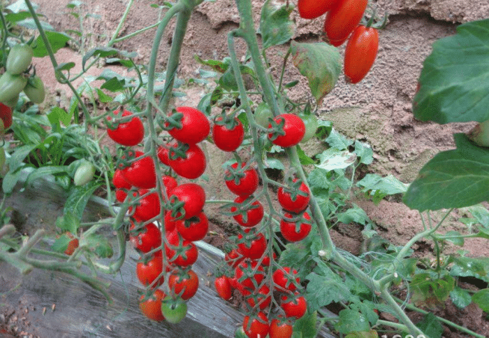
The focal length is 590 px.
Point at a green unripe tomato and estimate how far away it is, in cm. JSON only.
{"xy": [19, 59], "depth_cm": 52.7}
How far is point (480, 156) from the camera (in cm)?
43.4
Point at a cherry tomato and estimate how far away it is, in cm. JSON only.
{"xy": [360, 53], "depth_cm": 47.5}
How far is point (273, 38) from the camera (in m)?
0.48
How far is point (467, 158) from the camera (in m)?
0.43
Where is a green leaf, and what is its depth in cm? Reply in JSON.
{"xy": [317, 66], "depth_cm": 47.1}
